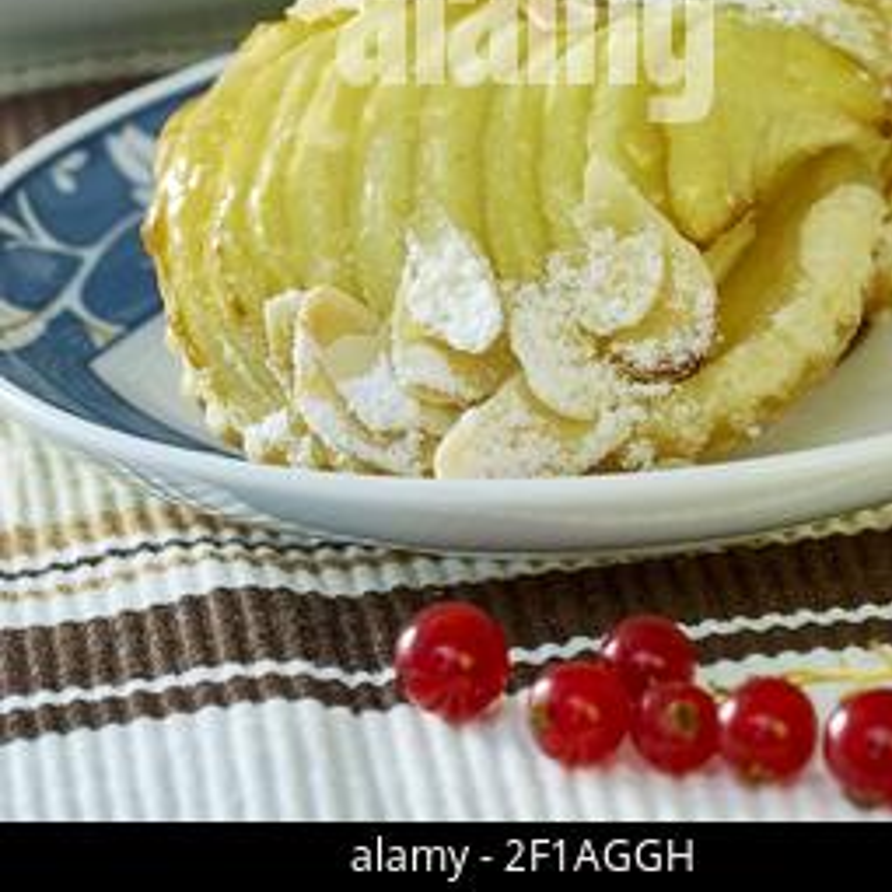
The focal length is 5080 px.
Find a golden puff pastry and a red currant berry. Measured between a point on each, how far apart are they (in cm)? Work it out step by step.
Golden puff pastry: pixel (575, 187), depth ≈ 50.6 cm
Red currant berry: pixel (452, 659), depth ≈ 48.4 cm
Offset across the image ≈ 4.6 cm
Depth offset = 50.6 - 48.4 = 2.2 cm
Total distance = √(offset across the image² + depth offset²) = √(4.6² + 2.2²) = 5.1 cm
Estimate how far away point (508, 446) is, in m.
0.495
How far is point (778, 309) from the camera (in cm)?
50.9
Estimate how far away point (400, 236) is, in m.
0.507
